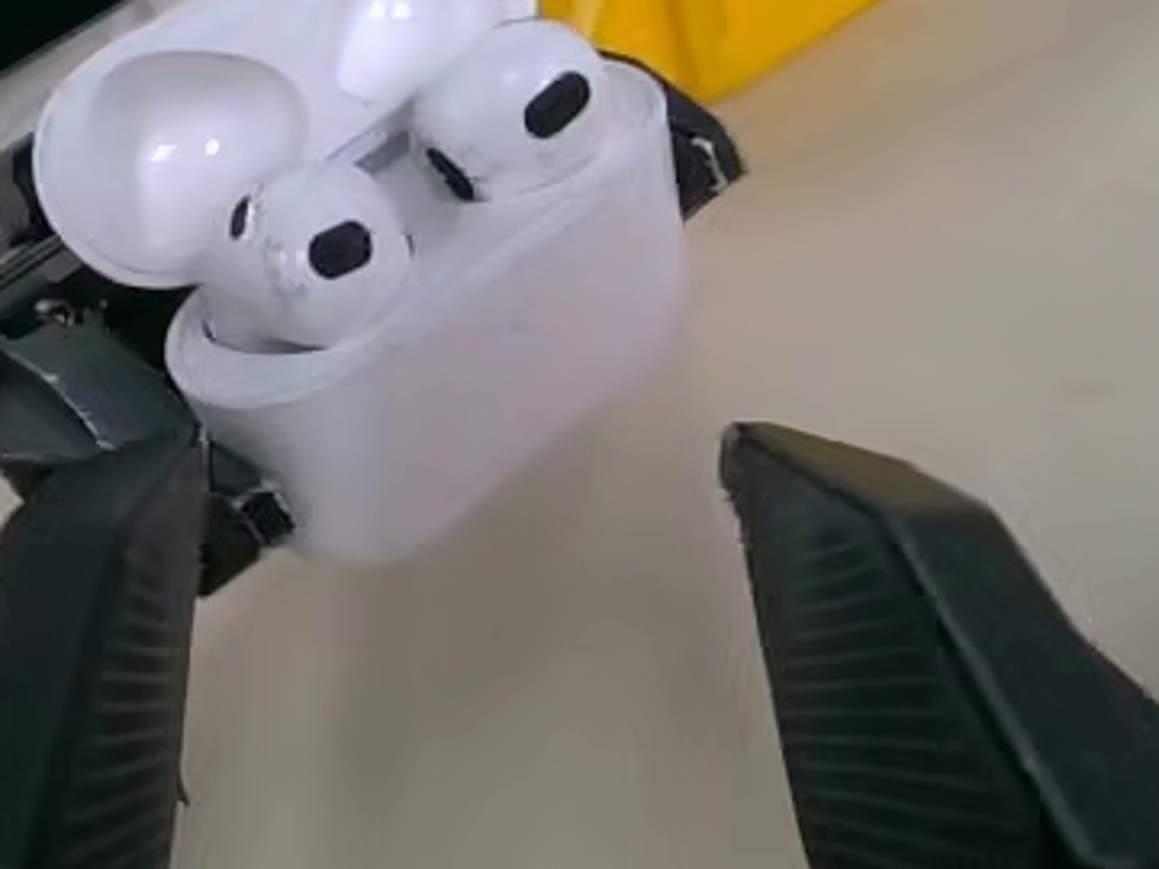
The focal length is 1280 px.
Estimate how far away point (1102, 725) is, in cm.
6.1
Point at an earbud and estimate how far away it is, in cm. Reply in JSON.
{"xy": [510, 117], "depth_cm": 11.9}
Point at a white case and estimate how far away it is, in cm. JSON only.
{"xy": [539, 307], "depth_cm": 12.2}
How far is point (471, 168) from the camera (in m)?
0.12
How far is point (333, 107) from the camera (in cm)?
12.5
